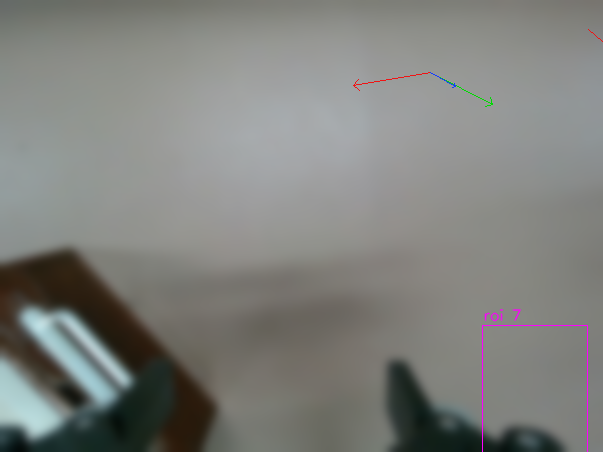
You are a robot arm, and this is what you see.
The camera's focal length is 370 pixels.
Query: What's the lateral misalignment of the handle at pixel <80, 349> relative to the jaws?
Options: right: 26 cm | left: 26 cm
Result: left: 26 cm
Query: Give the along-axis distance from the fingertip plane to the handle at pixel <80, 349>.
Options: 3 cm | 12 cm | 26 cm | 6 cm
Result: 26 cm
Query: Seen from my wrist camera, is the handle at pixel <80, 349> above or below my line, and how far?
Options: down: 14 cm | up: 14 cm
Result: down: 14 cm
